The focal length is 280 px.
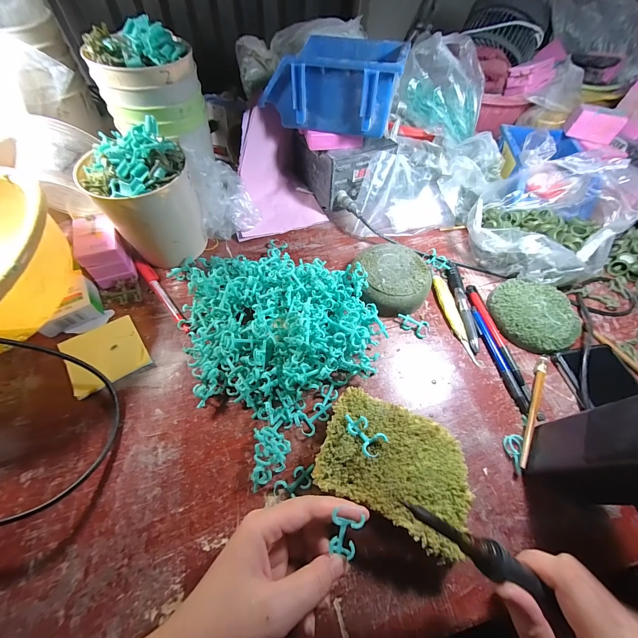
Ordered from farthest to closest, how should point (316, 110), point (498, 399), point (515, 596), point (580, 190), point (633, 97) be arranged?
1. point (633, 97)
2. point (580, 190)
3. point (316, 110)
4. point (498, 399)
5. point (515, 596)

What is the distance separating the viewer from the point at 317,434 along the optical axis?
0.290 metres

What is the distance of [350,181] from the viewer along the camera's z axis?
43.6 cm

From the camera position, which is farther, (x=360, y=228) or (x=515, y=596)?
(x=360, y=228)

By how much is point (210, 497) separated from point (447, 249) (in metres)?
0.442

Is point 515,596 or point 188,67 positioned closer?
point 515,596

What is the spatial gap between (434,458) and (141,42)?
1.712 ft

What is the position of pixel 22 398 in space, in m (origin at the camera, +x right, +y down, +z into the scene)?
(-0.308, 0.082, 0.295)

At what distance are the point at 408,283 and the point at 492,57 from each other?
0.508 m

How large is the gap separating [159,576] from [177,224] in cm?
35.0

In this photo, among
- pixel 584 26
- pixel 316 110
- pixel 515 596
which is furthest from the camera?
pixel 584 26

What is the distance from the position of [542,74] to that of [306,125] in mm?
461

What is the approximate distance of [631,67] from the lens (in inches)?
23.23

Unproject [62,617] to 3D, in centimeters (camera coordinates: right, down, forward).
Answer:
(-19.3, 22.5, 21.4)

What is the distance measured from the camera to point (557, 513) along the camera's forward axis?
0.262 metres

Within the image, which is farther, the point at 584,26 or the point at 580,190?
the point at 584,26

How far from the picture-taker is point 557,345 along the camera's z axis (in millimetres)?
345

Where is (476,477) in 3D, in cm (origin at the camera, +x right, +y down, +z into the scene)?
(15.4, 15.5, 27.8)

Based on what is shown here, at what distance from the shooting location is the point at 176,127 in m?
0.345

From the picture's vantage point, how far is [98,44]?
0.959ft

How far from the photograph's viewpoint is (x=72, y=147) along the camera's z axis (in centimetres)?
31.6

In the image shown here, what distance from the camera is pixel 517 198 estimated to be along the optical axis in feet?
1.444

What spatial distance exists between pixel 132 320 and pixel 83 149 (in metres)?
0.199
